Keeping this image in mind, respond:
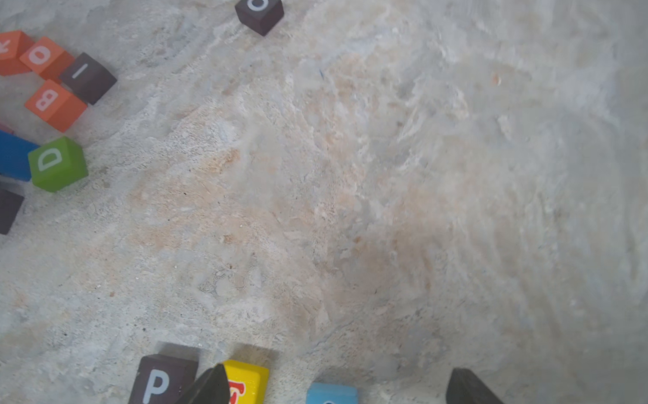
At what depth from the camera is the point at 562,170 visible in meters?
0.207

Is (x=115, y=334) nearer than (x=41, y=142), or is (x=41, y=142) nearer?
(x=115, y=334)

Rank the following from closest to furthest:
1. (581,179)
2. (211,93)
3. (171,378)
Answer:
1. (171,378)
2. (581,179)
3. (211,93)

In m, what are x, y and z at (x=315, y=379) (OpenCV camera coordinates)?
(-0.005, 0.106, 0.180)

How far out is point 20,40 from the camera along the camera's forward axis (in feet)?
0.930

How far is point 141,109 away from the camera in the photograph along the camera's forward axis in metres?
0.265

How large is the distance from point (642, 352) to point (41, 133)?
1.557 feet

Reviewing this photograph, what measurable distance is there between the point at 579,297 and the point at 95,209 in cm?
35.6

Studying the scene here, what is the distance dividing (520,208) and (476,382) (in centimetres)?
16.1

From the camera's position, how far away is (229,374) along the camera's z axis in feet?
0.556

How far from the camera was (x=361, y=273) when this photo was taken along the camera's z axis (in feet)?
0.652

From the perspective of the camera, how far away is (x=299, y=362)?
18.4 centimetres

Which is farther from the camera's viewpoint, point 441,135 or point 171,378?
point 441,135

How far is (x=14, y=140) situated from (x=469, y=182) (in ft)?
1.183

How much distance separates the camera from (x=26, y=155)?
25.1cm

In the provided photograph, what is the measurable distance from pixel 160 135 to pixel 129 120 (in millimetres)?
34

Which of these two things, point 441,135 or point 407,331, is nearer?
point 407,331

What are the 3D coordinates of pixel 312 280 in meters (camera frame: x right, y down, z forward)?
(-0.008, 0.052, 0.201)

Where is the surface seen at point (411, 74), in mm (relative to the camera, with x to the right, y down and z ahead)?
(75, -100, 248)

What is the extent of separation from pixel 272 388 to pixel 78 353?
13.8cm

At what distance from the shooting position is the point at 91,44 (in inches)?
11.64

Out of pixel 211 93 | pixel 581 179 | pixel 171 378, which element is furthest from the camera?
pixel 211 93

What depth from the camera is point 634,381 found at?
16.0 cm
